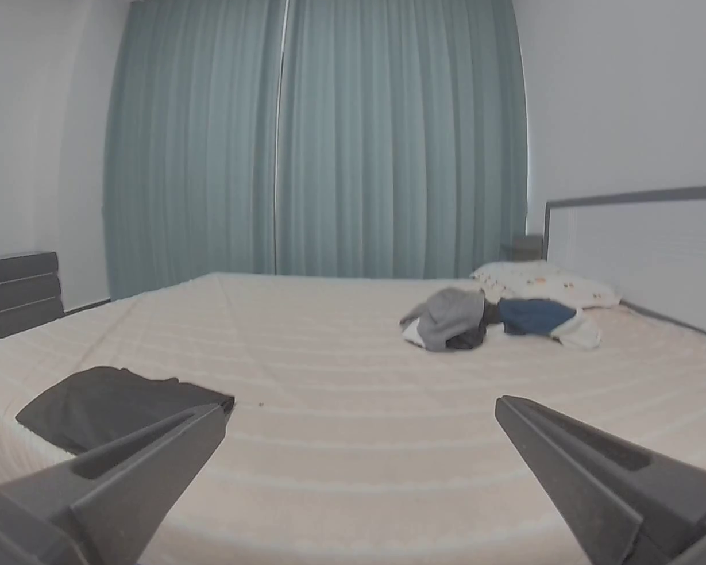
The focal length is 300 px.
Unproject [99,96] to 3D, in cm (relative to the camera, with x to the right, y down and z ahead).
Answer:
(-213.7, -150.5, 172.3)

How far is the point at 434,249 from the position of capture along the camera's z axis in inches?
73.96

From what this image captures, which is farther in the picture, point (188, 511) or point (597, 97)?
point (597, 97)

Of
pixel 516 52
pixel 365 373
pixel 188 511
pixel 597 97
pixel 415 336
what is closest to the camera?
pixel 188 511

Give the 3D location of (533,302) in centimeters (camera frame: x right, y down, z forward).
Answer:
(50.3, 6.2, 75.8)

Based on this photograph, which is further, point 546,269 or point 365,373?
point 546,269

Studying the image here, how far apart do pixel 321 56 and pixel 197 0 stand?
133.0cm

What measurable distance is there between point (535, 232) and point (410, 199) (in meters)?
0.839

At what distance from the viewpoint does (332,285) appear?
1.457m

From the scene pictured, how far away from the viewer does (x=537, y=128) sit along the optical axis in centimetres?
154.4

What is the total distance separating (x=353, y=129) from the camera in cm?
177.2

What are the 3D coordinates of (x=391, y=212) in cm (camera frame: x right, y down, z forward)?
(24.7, -43.9, 185.5)

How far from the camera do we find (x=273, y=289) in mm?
1326

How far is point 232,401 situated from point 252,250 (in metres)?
1.632

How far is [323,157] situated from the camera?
1822mm

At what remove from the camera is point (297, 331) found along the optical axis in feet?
2.678

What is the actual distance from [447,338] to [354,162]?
57.65 inches

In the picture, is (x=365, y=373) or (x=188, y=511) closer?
(x=188, y=511)

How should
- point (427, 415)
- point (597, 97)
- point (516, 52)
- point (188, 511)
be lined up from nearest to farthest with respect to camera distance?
point (188, 511) < point (427, 415) < point (597, 97) < point (516, 52)

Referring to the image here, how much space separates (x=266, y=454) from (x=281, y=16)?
2.531 meters

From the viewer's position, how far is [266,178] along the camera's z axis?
73.78 inches

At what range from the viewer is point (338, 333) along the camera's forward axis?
81.2 cm

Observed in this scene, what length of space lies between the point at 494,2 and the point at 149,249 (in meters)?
3.236
